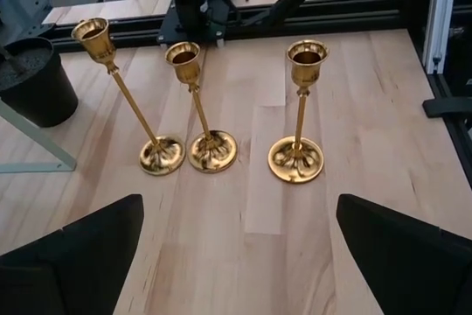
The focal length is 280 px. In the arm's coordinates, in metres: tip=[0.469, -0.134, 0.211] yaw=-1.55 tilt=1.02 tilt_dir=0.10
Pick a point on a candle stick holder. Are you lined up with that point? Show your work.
Candle stick holder: pixel (163, 151)
Where the gripper would land if lowered vertically: (256, 311)
Gap right in the picture ~ -0.109 m
Gap up in the picture ~ 0.194 m
Picture right, in the arm's axes = (cos(yaw), sin(yaw)) = (cos(-1.55), sin(-1.55)) = (0.021, -1.000)
Picture up, in the arm's axes = (-sin(yaw), cos(yaw)) = (1.000, 0.021)
Move = gap right * picture right + gap up * picture up = -0.109 * (0.021, -1.000) + 0.194 * (1.000, 0.021) = (0.192, 0.113) m
Target = tip + move = (0.469, -0.134) + (0.192, 0.113) = (0.661, -0.021) m
Distance to move = sqrt(0.192**2 + 0.113**2) = 0.223 m
Lined up (within 0.02 m)? 0.223 >= 0.02, so no
